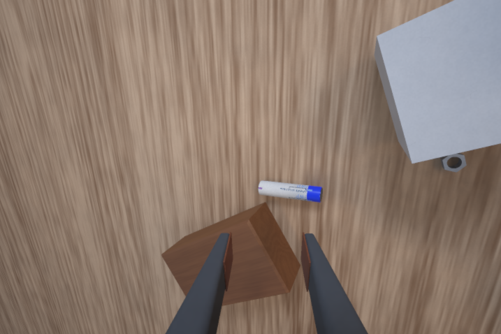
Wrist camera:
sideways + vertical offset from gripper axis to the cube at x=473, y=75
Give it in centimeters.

I'd say 7.0 centimeters right and 7.7 centimeters up.

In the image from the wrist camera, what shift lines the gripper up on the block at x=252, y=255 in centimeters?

The offset is 1.0 centimeters left and 3.7 centimeters down.

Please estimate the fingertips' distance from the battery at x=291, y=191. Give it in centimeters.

About 5.5 centimeters straight-line.

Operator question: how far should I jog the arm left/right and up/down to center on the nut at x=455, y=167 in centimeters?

Move the gripper 10.1 centimeters right and 3.0 centimeters up.

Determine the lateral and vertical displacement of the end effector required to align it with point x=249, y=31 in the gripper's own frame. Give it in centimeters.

Slide 1.2 centimeters left and 10.2 centimeters up.

